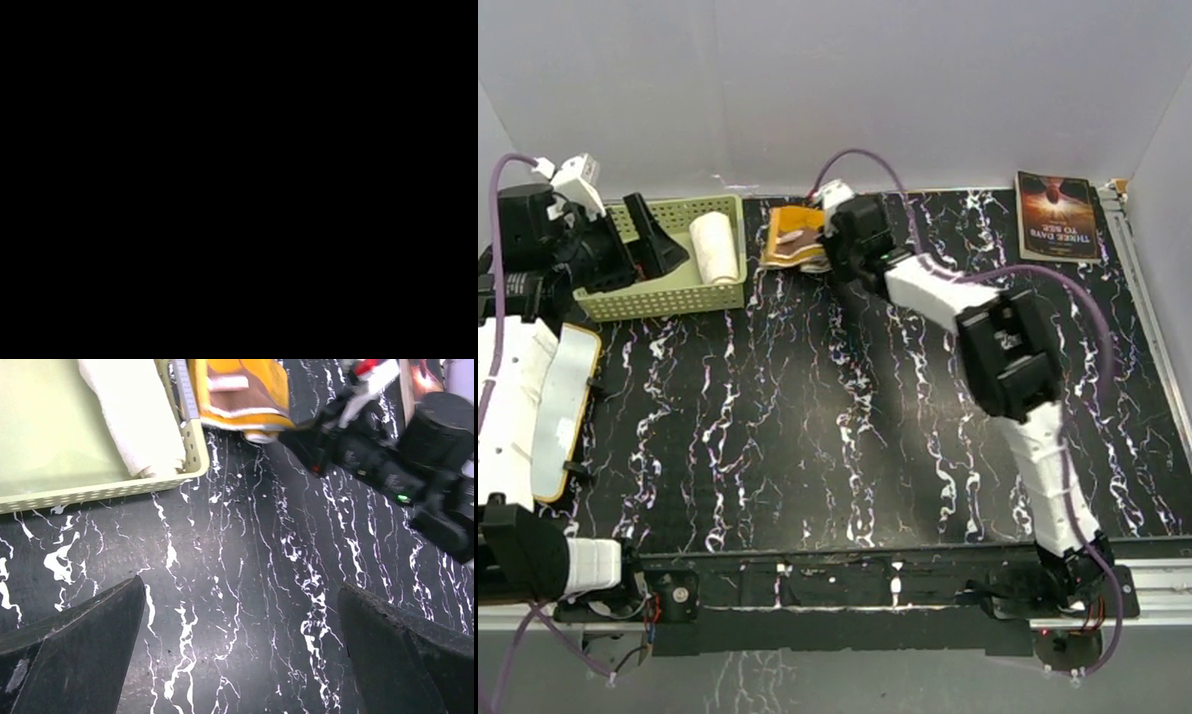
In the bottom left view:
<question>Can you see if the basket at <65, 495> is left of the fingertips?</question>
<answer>yes</answer>
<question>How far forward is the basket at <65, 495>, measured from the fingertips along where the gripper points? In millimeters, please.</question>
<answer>around 141 mm</answer>
